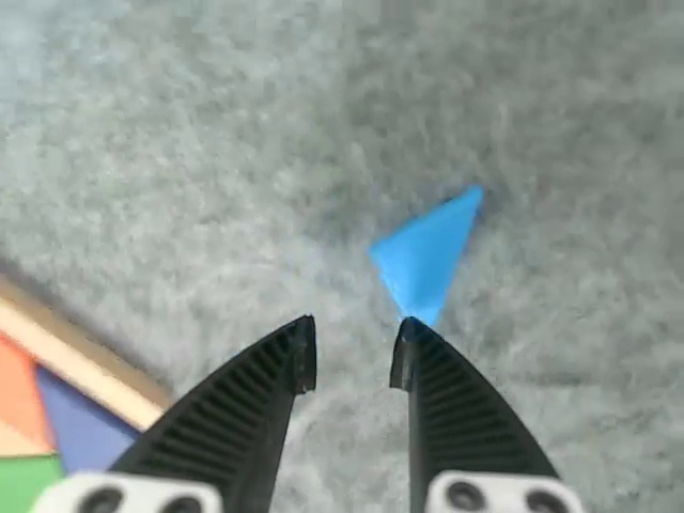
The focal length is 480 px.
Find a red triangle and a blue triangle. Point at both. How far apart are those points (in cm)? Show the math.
Red triangle: pixel (22, 414), depth ≈ 15.6 cm
Blue triangle: pixel (417, 259), depth ≈ 13.9 cm
Offset across the image ≈ 13.5 cm
Depth offset = 15.6 − 13.9 = 1.7 cm
Straight-line distance = √(offset across the image² + depth offset²) = √(13.5² + 1.7²) = 13.6 cm
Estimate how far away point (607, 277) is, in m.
0.139
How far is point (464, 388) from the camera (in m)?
0.100
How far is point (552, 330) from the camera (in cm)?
14.5
